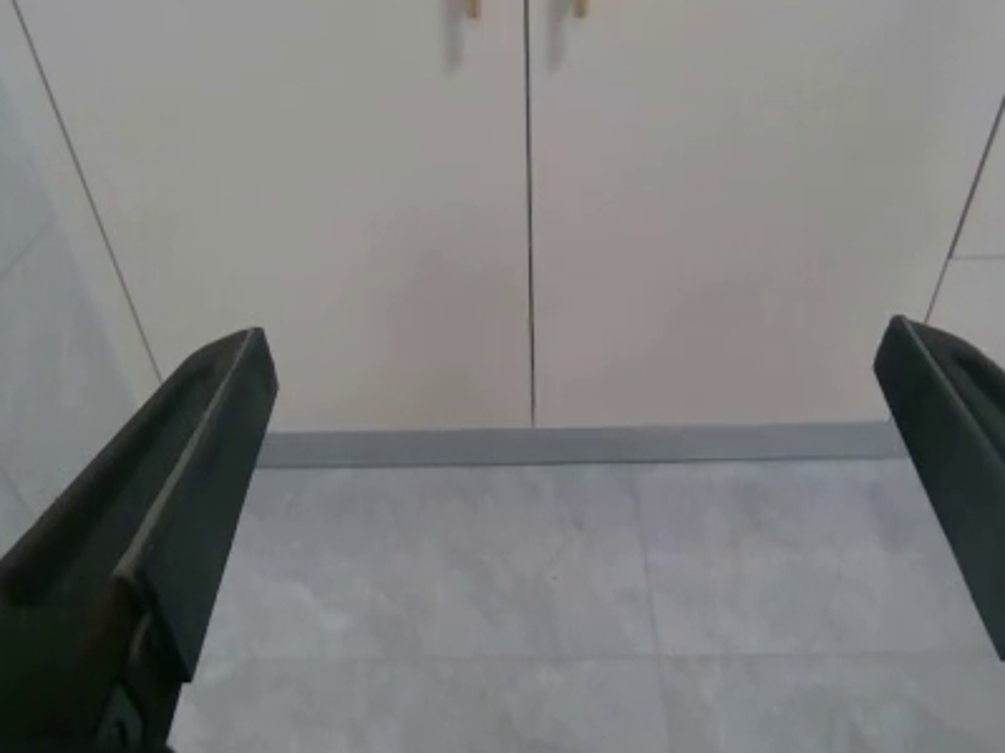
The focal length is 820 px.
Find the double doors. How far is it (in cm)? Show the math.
Position in the image: (522, 180)
Endpoints: (86, 177), (973, 177)
Span in the image = 973 - 86 = 887 px
True span ~ 81.3 cm
Depth = focal length * true span / span in the image = 820 * 81.3 / 887 = 75.2 cm
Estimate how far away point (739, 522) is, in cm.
98.7
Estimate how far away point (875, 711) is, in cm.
79.6
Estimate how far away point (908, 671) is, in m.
0.83
